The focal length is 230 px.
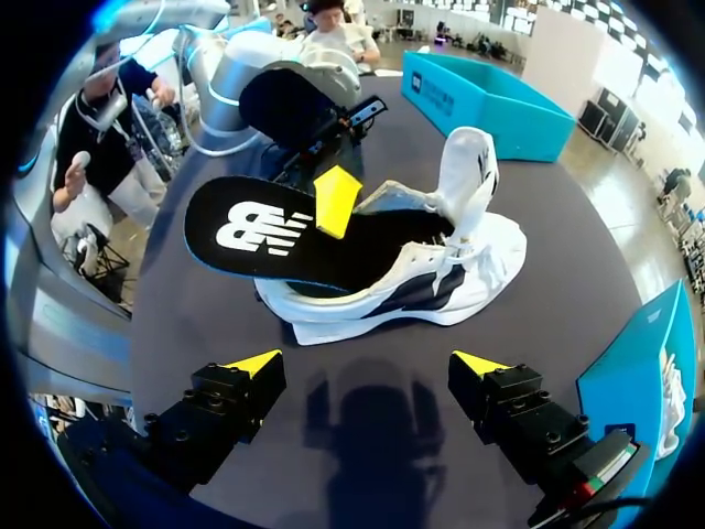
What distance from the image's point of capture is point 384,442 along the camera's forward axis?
0.596 feet

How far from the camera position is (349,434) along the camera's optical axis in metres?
0.186

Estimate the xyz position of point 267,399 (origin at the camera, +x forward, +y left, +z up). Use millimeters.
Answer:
(80, 42, -54)

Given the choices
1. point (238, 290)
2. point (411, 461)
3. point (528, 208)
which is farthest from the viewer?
point (528, 208)

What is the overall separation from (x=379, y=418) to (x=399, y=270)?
0.151m

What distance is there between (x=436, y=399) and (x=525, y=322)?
14.5cm

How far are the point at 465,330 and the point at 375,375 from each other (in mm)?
108

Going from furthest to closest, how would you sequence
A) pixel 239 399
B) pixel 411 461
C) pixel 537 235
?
pixel 537 235 > pixel 411 461 > pixel 239 399

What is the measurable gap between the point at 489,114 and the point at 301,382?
462 millimetres

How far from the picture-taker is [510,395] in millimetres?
62

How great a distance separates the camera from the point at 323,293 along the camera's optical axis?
6.68 inches

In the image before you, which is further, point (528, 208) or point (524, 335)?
point (528, 208)

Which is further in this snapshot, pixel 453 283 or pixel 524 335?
pixel 524 335

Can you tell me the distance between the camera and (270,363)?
0.087 m

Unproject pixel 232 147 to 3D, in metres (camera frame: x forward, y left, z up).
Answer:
(0.419, 0.316, 0.290)

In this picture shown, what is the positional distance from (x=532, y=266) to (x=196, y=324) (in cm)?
46.1

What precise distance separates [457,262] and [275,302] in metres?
0.142

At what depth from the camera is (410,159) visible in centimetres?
36.3

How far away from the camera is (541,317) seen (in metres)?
0.232

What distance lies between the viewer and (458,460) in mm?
166

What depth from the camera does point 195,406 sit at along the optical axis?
4.7cm

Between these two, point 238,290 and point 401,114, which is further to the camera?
point 401,114

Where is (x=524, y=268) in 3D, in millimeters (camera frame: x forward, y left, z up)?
(265, -214, 3)
